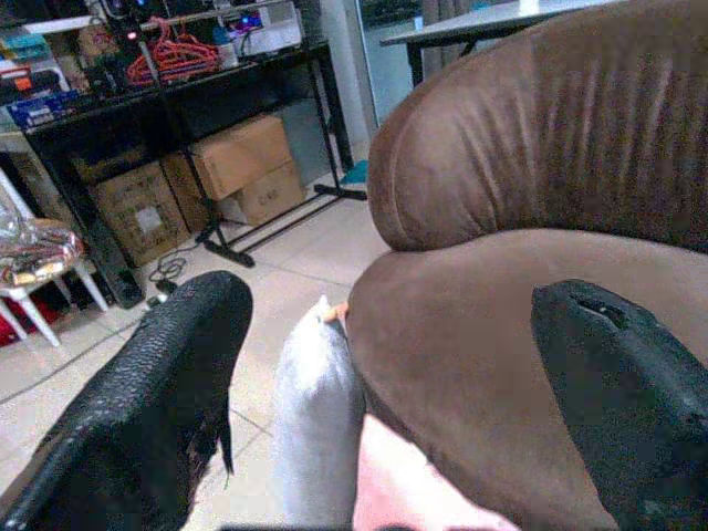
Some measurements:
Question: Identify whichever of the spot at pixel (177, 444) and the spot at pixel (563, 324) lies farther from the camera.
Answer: the spot at pixel (563, 324)

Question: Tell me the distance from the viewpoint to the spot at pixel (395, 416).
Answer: 572 mm

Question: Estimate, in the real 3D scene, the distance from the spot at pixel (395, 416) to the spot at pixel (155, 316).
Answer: 536 mm

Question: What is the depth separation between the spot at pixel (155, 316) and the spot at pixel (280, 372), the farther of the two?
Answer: 626 mm

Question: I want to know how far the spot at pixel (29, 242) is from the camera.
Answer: 1420 mm

